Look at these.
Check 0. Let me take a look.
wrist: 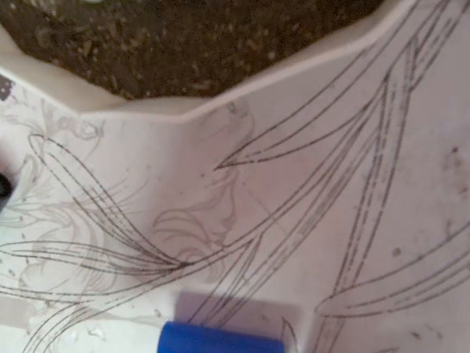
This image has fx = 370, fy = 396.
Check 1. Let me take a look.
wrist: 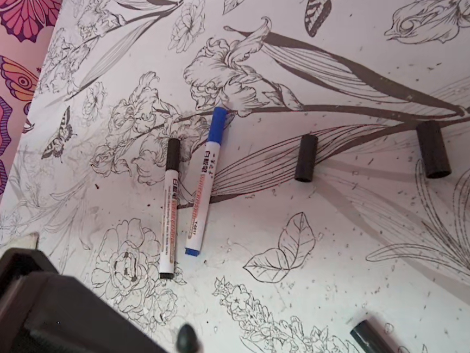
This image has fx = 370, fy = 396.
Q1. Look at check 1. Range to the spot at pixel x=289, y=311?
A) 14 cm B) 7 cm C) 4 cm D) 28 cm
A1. D)

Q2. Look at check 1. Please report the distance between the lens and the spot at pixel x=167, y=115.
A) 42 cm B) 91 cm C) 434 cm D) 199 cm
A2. A)

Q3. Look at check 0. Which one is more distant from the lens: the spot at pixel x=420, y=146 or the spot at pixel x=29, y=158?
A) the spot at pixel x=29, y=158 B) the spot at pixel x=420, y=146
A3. A)

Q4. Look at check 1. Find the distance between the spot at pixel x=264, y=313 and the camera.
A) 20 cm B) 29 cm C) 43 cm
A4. B)

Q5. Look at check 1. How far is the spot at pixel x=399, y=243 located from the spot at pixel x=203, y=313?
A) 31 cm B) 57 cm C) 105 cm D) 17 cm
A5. D)

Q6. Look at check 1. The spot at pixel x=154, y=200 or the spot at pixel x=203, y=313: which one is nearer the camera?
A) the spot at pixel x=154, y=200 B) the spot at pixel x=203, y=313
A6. B)

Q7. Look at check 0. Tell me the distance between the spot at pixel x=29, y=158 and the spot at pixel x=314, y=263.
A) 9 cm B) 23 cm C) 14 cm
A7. A)

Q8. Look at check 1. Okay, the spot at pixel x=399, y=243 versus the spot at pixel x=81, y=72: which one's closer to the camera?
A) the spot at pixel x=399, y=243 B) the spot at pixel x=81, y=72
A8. A)

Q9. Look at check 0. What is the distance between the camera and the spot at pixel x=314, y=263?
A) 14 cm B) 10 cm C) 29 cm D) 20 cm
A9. B)

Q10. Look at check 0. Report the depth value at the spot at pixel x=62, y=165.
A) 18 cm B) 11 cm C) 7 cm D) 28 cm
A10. B)

